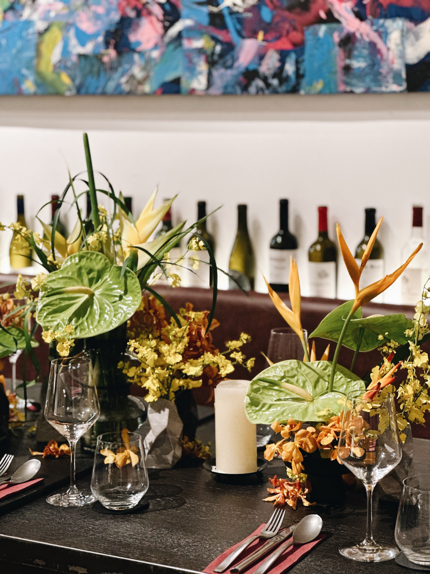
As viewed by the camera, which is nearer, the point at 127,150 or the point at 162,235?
the point at 162,235

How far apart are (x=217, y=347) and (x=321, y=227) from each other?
0.54 metres

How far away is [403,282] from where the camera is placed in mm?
2260

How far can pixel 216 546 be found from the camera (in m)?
0.91

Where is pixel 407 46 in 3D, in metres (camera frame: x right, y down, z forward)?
(0.64, -0.79, 2.31)

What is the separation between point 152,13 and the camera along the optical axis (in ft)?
8.80

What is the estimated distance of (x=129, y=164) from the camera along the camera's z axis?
2.89m

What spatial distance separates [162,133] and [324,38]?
0.74 m

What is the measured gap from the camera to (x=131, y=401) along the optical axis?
4.24ft

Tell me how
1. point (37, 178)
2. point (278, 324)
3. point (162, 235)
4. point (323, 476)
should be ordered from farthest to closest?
point (37, 178) > point (278, 324) > point (162, 235) > point (323, 476)

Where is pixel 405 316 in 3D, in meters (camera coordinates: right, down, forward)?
(0.29, 0.04, 1.05)

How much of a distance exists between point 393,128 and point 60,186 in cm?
145

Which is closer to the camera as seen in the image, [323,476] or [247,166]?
[323,476]

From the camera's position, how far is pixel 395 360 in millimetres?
1056

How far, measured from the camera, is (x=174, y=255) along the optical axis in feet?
8.39

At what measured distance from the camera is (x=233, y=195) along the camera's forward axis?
8.84 ft

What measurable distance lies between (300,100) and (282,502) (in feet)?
5.86

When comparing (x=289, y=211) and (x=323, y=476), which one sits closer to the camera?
(x=323, y=476)

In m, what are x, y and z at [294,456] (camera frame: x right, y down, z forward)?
(0.11, 0.24, 1.01)

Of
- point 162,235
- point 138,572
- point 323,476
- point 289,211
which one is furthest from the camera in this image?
point 289,211

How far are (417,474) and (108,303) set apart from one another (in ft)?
1.90

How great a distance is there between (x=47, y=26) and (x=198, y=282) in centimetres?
127

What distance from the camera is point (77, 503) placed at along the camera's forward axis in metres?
1.06
